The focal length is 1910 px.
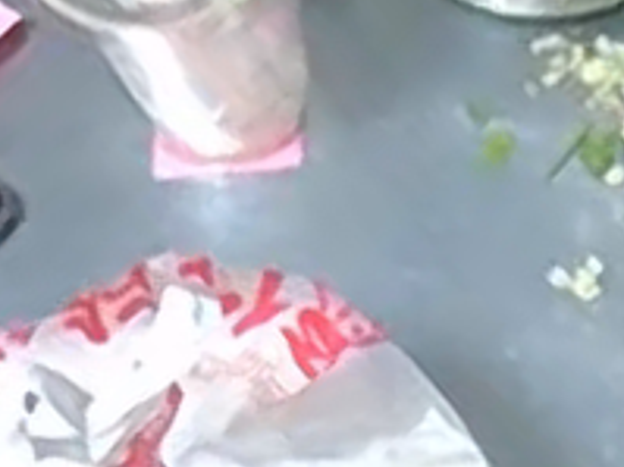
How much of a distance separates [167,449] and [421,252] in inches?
7.92

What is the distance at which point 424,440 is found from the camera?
0.57 m

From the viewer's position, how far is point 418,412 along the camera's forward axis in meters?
0.58

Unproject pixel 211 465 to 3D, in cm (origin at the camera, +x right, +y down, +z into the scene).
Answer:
(-2.9, 6.7, 55.9)

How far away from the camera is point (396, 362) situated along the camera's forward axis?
0.60 m

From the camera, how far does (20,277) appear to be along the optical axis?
0.75m

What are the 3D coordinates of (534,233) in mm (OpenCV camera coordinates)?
(84, 0, 724)

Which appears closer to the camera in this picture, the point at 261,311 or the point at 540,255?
the point at 261,311

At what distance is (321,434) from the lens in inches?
22.74

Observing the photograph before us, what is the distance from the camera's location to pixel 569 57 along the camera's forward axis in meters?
0.76

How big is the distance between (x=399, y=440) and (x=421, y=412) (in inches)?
0.48

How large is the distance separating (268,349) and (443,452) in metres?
0.07

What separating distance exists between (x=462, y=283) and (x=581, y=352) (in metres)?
0.06

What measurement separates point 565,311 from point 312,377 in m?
0.15

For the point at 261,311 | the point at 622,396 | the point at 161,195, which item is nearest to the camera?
the point at 261,311

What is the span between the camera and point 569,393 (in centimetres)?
69.4

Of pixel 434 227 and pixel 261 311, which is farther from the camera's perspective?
pixel 434 227

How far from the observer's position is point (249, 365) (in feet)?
1.95

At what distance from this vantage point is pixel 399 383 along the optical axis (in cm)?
59.1

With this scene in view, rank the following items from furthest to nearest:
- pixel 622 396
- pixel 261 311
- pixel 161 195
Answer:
pixel 161 195 → pixel 622 396 → pixel 261 311

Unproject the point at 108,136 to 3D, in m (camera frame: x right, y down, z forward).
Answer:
(-0.081, -0.039, 0.780)
